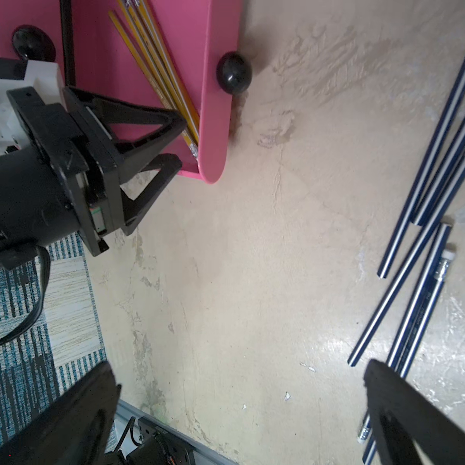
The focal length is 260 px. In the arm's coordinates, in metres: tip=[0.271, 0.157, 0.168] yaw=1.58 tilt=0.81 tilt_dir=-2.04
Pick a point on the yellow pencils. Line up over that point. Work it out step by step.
Yellow pencils: at (154, 68)
Spot straight below the gripper: (376, 280)
Gap right in the picture ~ -0.204 m
Gap up in the picture ~ 0.184 m
Picture right, in the arm's axes = (cos(yaw), sin(yaw)) = (cos(1.58), sin(1.58)) = (-0.009, 1.000)
Picture up, in the arm's axes = (-sin(yaw), cos(yaw)) = (-1.000, -0.009)
Move = gap right * picture right + gap up * picture up = -0.204 * (-0.009, 1.000) + 0.184 * (-1.000, -0.009) = (-0.182, -0.206) m
Target = tip + move = (0.271, 0.157) + (-0.182, -0.206) = (0.089, -0.049) m
Length of the move = sqrt((-0.182)**2 + (-0.206)**2) = 0.275 m
Lined up before moving (within 0.02 m)? 0.275 >= 0.02, so no
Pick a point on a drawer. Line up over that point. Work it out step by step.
Drawer: at (214, 101)
Spot straight below the gripper: (376, 280)
Gap right in the picture ~ -0.124 m
Gap up in the picture ~ 0.139 m
Picture right, in the arm's axes = (cos(yaw), sin(yaw)) = (cos(1.58), sin(1.58)) = (-0.009, 1.000)
Picture up, in the arm's axes = (-sin(yaw), cos(yaw)) = (-1.000, -0.009)
Move = gap right * picture right + gap up * picture up = -0.124 * (-0.009, 1.000) + 0.139 * (-1.000, -0.009) = (-0.138, -0.125) m
Target = tip + move = (0.271, 0.157) + (-0.138, -0.125) = (0.133, 0.032) m
Length of the move = sqrt((-0.138)**2 + (-0.125)**2) = 0.186 m
Lined up before moving (within 0.02 m)? 0.186 >= 0.02, so no
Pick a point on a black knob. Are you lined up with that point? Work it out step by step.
Black knob: at (233, 74)
Spot straight below the gripper: (376, 280)
Gap right in the picture ~ -0.103 m
Gap up in the picture ~ 0.155 m
Picture right, in the arm's axes = (cos(yaw), sin(yaw)) = (cos(1.58), sin(1.58)) = (-0.009, 1.000)
Picture up, in the arm's axes = (-sin(yaw), cos(yaw)) = (-1.000, -0.009)
Move = gap right * picture right + gap up * picture up = -0.103 * (-0.009, 1.000) + 0.155 * (-1.000, -0.009) = (-0.154, -0.104) m
Target = tip + move = (0.271, 0.157) + (-0.154, -0.104) = (0.117, 0.053) m
Length of the move = sqrt((-0.154)**2 + (-0.104)**2) = 0.186 m
Lined up (within 0.02 m)? 0.186 >= 0.02, so no
